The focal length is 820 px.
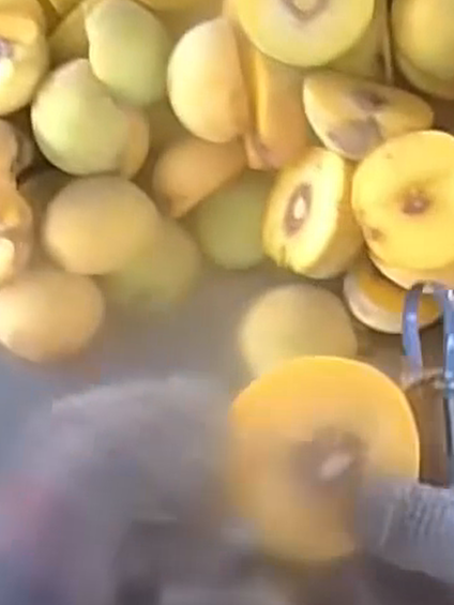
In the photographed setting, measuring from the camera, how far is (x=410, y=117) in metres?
0.422

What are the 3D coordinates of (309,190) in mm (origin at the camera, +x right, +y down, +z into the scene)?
(46, -62, 452)

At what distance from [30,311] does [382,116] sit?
22.7 centimetres

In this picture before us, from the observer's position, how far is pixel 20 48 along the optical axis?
0.475m

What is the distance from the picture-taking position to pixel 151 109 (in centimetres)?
50.7

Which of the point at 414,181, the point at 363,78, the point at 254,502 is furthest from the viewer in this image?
the point at 363,78

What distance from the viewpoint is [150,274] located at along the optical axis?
19.44 inches

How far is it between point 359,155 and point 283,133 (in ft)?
0.183

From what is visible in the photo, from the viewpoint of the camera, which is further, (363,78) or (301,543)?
(363,78)

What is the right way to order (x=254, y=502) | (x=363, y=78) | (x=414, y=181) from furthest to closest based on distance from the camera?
(x=363, y=78) → (x=414, y=181) → (x=254, y=502)

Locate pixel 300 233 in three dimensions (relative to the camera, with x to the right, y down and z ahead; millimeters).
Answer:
(41, -38, 454)

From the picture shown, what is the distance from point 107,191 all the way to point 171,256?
0.054 metres

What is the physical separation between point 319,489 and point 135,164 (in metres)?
0.286

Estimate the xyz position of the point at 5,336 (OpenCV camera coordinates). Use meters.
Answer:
(-0.127, 0.020, 0.483)

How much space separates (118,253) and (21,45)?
130 millimetres

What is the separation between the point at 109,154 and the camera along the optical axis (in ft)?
1.576

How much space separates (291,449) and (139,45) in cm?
28.7

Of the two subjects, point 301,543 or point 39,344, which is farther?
point 39,344

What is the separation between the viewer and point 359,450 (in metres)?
0.268

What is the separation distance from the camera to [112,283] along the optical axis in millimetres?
488

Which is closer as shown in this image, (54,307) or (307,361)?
(307,361)

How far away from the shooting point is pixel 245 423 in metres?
0.267

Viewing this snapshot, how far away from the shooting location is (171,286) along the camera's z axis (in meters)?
0.499
